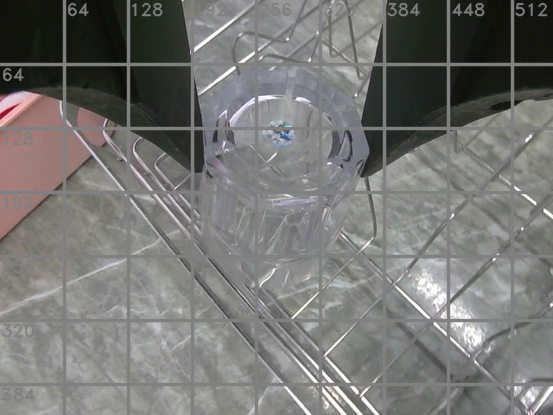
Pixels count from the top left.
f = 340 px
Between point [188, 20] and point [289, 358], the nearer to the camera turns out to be point [289, 358].
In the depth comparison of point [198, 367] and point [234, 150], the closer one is point [234, 150].
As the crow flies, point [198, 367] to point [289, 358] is 0.062m.
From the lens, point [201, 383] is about 0.227m away.
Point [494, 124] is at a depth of 0.277m.
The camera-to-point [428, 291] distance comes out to 0.239m.
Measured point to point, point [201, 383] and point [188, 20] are 0.319m apart.
